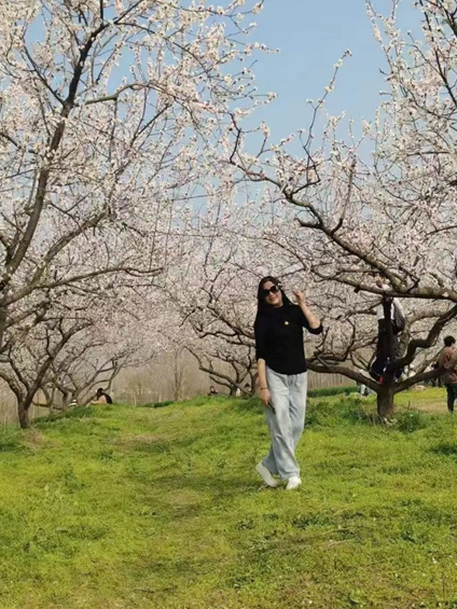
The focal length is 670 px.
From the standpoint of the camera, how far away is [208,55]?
672 cm

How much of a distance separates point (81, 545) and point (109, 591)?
110 centimetres

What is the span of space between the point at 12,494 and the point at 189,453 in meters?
4.42

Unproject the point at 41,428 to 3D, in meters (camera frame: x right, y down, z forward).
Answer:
(-4.83, 3.18, 17.83)

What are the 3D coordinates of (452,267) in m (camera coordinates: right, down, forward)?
(4.88, -0.81, 14.63)

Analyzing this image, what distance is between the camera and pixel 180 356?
48863 millimetres

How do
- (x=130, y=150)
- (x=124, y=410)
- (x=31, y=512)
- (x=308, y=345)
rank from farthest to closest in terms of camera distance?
(x=124, y=410) > (x=308, y=345) > (x=130, y=150) > (x=31, y=512)

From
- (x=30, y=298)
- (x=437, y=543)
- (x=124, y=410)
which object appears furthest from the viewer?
(x=124, y=410)

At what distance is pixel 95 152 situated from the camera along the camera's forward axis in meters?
9.24

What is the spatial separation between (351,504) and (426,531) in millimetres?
1251

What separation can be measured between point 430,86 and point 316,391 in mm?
32627

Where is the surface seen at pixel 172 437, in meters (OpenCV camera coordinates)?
(-1.38, 3.28, 17.17)

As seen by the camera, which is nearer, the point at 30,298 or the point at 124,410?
the point at 30,298

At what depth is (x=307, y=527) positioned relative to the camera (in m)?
6.44

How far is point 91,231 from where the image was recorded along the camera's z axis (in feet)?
40.1

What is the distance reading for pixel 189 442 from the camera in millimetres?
14616

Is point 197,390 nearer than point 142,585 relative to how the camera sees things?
No

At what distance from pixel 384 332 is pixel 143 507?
6540 millimetres

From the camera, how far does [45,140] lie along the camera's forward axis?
8.78m

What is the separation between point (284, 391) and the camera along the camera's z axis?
786 centimetres

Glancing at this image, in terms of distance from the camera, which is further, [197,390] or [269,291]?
[197,390]

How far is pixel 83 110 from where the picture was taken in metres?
9.07

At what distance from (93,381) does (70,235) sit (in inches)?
1048
